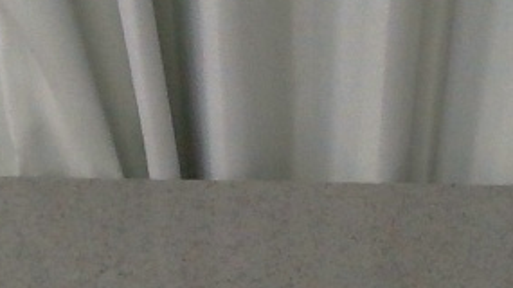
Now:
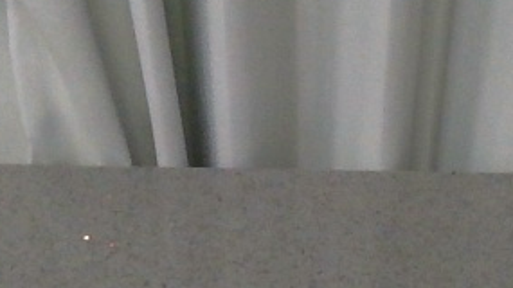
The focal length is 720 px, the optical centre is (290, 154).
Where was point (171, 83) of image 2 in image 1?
[163, 93]
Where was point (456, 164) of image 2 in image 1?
[456, 176]
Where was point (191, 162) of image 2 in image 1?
[184, 174]
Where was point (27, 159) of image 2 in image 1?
[15, 171]
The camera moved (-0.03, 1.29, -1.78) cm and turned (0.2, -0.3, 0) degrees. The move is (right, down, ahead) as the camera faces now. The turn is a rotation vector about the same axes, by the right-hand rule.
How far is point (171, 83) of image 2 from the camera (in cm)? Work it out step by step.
In image 1: (163, 93)
Lens distortion: small
Corrected for the turn = (163, 93) rotated by (-0.2, 0.3, 0) degrees = (167, 96)
Parallax in y = 96 − 83 = 13 px
Pixels from centre = 96 − 154 = -58 px
Depth = (focal length × move down − pixels from centre × move ahead) / parallax = (720 × 1.29 − (-58) × (-1.78)) / 13 = (928.8 − 103.24) / 13 = 825.56 / 13 = 63.5 cm
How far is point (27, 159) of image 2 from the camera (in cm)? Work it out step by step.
In image 1: (15, 171)
Lens distortion: small
Corrected for the turn = (15, 171) rotated by (-0.2, 0.3, 0) degrees = (19, 173)
Parallax in y = 173 − 159 = 14 px
Pixels from centre = 173 − 154 = 19 px
Depth = (focal length × move down − pixels from centre × move ahead) / parallax = (720 × 1.29 − 19 × (-1.78)) / 14 = (928.8 − (-33.82)) / 14 = 962.62 / 14 = 68.8 cm
